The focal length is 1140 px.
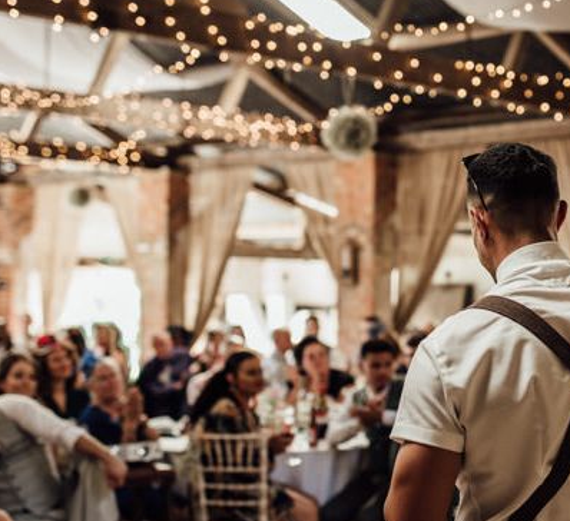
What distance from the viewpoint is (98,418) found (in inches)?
244

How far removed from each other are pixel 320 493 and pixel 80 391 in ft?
6.34

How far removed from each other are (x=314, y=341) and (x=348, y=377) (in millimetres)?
357

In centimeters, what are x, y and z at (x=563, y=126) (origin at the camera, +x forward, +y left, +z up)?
(1044, -256, 123)

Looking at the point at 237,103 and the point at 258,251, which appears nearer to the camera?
the point at 237,103

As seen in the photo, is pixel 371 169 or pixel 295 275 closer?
pixel 371 169

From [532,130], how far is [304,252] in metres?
5.23

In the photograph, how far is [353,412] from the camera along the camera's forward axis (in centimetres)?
618

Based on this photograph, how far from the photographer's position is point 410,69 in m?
7.83

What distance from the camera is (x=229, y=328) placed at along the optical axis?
1135cm

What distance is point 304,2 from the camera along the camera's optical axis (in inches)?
390

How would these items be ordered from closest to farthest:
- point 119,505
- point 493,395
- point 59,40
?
point 493,395
point 119,505
point 59,40

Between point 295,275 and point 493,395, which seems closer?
point 493,395

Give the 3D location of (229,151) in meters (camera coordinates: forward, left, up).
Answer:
(13.22, 0.64, 1.27)

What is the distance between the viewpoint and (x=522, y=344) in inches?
68.7

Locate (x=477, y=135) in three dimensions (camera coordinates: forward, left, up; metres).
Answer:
(11.25, -1.90, 1.24)

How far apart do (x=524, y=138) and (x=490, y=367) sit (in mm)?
9228

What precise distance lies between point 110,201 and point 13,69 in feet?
13.7

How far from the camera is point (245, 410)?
5938 mm

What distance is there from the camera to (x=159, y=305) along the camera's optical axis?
1346cm

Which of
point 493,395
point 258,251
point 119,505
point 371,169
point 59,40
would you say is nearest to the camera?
point 493,395

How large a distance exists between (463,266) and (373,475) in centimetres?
1092

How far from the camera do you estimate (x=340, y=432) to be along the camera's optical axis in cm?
622
